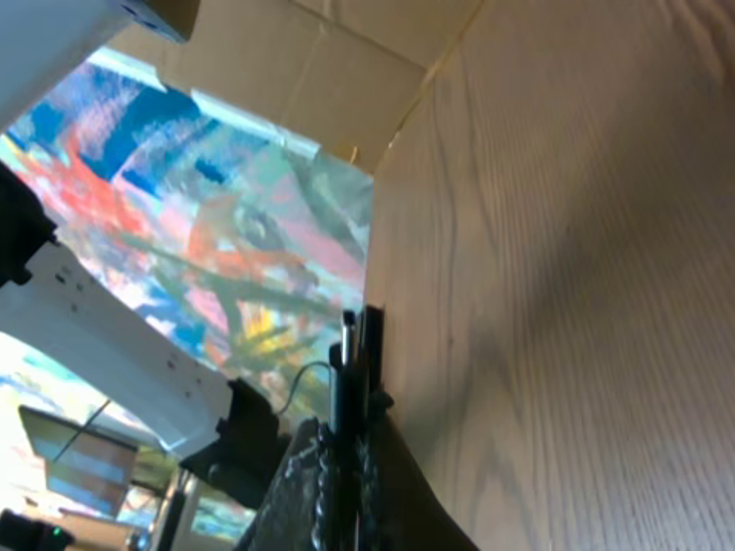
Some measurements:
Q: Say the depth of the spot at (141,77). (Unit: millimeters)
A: Looks like 779 millimeters.
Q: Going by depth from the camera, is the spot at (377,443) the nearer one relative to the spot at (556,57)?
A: yes
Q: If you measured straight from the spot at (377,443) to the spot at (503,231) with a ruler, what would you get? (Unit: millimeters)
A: ~356 millimeters
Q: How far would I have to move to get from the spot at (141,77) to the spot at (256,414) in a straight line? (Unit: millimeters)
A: It comes to 625 millimeters.
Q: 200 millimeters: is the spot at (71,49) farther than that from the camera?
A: yes
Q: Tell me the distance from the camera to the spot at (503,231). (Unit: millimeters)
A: 414 millimeters, roughly.
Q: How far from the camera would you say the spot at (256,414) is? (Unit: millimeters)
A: I'd estimate 433 millimeters.
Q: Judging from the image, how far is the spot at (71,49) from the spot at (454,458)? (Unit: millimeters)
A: Just about 348 millimeters.
